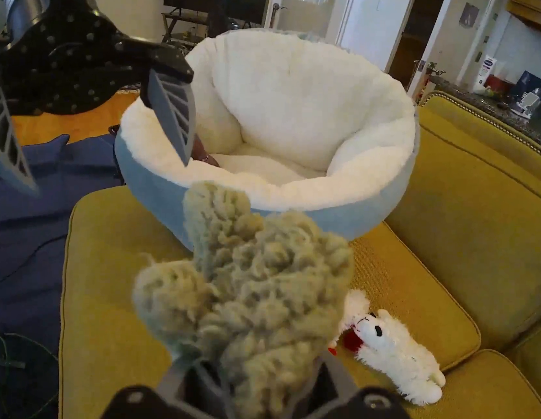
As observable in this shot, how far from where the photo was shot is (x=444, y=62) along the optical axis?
5.656 ft

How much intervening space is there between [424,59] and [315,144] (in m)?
1.355

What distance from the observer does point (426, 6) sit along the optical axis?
14.046 ft

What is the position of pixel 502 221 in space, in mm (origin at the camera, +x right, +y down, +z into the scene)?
(456, 15, 587)

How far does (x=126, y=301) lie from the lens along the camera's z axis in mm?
431

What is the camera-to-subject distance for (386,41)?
3.488 m

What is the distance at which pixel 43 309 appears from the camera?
3.408 feet

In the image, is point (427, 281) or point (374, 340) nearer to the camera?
point (374, 340)

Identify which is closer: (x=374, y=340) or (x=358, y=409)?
(x=358, y=409)

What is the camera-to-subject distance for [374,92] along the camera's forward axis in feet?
1.672

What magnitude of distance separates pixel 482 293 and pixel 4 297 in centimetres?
152.2

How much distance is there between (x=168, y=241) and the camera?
1.774 ft

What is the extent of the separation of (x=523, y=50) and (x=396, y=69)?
9.515 ft

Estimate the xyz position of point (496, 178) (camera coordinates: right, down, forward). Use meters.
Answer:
(0.474, -0.073, 0.633)

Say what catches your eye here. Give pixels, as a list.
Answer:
- dark purplish toy [206, 156]

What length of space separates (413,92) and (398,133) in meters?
1.368

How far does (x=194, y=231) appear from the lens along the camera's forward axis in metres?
0.102

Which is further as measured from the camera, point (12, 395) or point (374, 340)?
point (12, 395)
